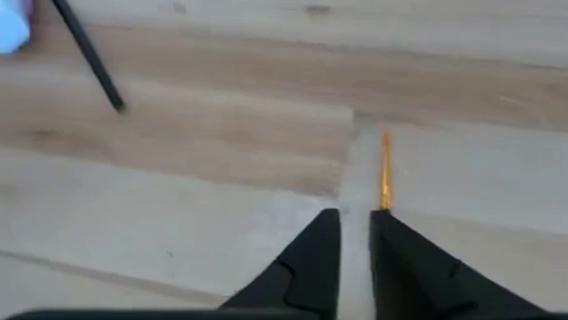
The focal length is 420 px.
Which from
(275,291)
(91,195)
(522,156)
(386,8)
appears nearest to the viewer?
(275,291)

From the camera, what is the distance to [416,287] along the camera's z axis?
0.222 ft

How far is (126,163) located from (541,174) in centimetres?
17.0

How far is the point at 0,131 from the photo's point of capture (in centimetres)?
20.1

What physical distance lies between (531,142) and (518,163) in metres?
0.011

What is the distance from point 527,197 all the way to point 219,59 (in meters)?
0.148

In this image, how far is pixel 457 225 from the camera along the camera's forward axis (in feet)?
0.491

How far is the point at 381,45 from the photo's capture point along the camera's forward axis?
194 millimetres

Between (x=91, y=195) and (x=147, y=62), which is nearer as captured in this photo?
(x=91, y=195)

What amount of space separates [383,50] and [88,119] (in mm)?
140

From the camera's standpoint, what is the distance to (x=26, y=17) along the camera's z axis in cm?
21.7

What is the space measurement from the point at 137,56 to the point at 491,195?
0.573ft

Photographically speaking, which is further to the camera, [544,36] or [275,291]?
[544,36]

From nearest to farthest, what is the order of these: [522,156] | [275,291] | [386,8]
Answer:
[275,291] < [522,156] < [386,8]

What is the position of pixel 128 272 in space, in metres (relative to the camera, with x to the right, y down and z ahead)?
(-0.058, 0.042, 0.160)

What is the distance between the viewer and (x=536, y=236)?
14.4cm

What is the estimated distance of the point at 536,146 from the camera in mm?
159

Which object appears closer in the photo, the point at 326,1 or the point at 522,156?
the point at 522,156

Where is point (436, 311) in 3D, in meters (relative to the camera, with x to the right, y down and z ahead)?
(0.023, 0.022, 0.060)

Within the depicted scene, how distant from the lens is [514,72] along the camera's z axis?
17.6cm

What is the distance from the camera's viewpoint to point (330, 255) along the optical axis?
0.077 metres

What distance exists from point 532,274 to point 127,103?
0.598 ft

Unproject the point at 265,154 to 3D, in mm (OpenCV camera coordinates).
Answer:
(-7, -2, 175)
